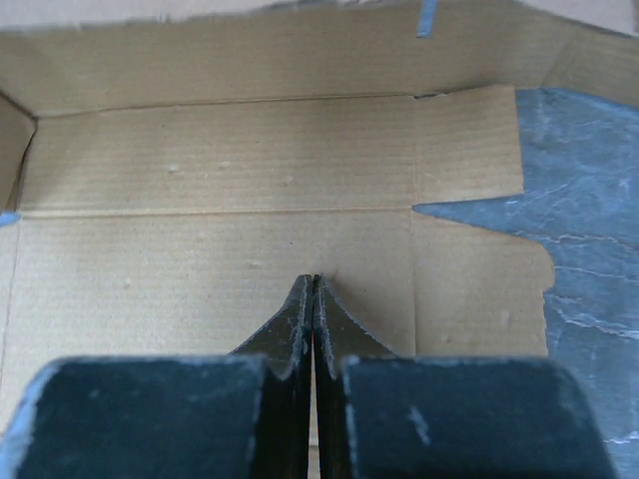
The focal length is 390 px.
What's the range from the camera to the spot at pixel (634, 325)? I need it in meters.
Approximately 0.142 m.
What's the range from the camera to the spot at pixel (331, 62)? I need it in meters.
Approximately 0.150 m.
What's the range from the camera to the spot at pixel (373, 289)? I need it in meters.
Approximately 0.152 m.
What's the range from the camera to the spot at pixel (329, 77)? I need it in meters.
Approximately 0.157 m.
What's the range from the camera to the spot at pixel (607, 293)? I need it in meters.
Approximately 0.145 m.
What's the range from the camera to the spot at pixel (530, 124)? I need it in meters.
Approximately 0.158 m.
